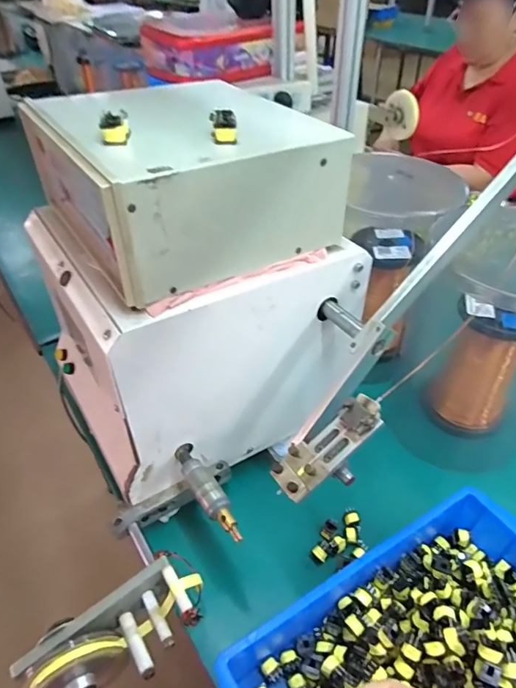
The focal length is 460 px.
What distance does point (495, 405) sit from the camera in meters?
0.682

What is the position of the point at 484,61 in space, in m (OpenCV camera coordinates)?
(0.571, -0.700, 1.221)

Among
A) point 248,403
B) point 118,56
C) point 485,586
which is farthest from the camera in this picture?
point 118,56

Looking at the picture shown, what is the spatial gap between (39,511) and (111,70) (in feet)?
5.421

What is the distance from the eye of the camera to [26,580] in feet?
5.149

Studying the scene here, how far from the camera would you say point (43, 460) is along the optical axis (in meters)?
1.659

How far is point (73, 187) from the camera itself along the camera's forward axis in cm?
52.1

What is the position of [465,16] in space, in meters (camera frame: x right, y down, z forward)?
(0.501, -0.777, 1.183)

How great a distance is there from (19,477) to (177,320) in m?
1.487

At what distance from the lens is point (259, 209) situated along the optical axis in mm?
449

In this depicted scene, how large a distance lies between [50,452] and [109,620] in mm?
1371

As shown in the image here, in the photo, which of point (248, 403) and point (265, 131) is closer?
point (265, 131)

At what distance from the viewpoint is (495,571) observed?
481mm

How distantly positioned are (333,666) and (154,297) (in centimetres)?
38.8

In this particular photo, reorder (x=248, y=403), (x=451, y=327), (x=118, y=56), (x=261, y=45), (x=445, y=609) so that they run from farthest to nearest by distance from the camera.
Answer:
1. (x=118, y=56)
2. (x=261, y=45)
3. (x=451, y=327)
4. (x=248, y=403)
5. (x=445, y=609)

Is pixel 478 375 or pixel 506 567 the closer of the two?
pixel 506 567

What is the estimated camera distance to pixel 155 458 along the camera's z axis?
1.724 ft

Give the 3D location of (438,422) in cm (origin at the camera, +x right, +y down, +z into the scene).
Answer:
(29.6, 13.0, 72.7)

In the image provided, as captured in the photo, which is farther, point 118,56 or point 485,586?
point 118,56

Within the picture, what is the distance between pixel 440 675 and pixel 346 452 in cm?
21.4

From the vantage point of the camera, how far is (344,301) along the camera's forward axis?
555mm

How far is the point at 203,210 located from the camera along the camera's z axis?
16.47 inches

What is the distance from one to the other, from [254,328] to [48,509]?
1.509m
